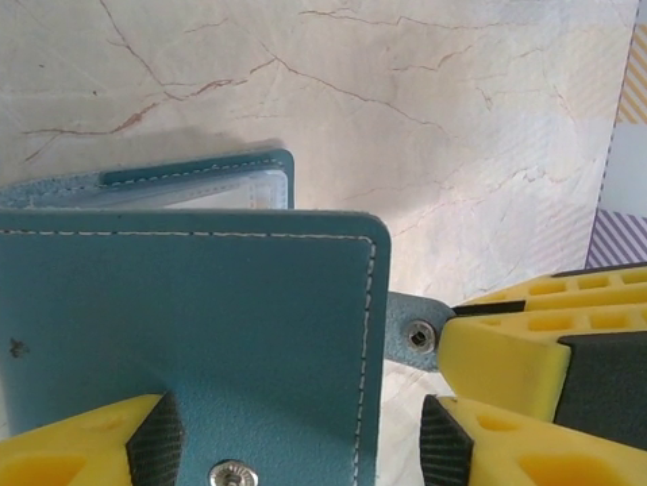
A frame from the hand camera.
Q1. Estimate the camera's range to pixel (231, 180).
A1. Approximately 5.3 in.

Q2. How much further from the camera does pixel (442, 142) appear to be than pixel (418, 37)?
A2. Approximately 1.4 in.

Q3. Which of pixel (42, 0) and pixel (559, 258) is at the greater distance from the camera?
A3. Pixel (559, 258).

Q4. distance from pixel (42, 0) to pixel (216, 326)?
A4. Approximately 2.7 in.

